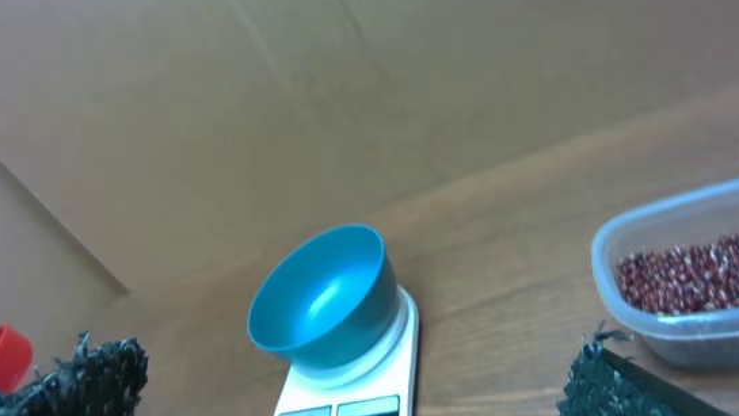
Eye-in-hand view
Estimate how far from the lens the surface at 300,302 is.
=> ~20.5 inches
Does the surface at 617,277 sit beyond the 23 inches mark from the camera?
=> nope
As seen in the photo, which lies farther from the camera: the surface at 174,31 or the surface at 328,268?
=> the surface at 174,31
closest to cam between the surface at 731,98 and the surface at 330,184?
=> the surface at 731,98
